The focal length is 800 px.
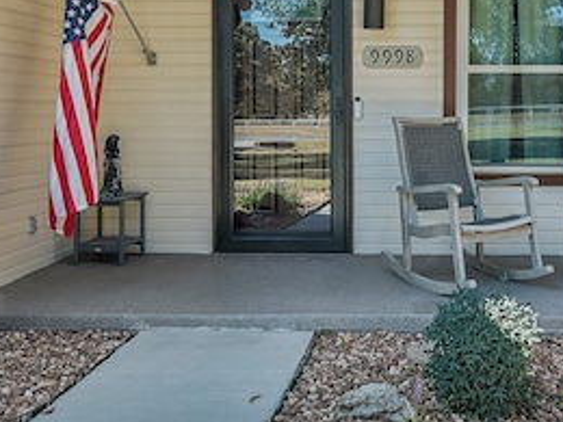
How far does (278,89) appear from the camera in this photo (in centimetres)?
572

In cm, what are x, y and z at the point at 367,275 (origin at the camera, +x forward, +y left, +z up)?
(500, -54, -40)

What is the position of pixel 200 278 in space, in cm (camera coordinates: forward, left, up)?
(513, 47, -40)

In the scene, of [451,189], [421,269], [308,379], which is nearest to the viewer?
[308,379]

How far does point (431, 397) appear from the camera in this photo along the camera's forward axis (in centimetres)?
323

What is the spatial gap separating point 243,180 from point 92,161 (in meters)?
1.22

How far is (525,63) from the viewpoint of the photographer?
540 cm

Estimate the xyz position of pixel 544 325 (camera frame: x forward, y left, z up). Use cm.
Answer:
(389, -131, -58)

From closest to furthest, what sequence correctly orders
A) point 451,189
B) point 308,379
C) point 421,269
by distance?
1. point 308,379
2. point 451,189
3. point 421,269

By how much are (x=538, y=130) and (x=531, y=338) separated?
2.83 metres

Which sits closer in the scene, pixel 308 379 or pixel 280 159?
pixel 308 379

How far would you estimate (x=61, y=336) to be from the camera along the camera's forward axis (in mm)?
4400

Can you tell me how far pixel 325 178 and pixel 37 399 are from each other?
105 inches

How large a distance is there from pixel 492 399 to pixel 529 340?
0.84ft

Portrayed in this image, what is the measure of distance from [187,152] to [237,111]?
1.49 ft

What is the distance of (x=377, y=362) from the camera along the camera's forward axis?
3733mm

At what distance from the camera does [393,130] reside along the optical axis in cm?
551

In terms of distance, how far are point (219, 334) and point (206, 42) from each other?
2.36 metres

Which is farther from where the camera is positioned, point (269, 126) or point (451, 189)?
point (269, 126)

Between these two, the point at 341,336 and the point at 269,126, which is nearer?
the point at 341,336

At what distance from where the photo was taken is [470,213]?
499 centimetres

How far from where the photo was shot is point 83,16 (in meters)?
4.88

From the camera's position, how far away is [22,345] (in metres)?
4.31
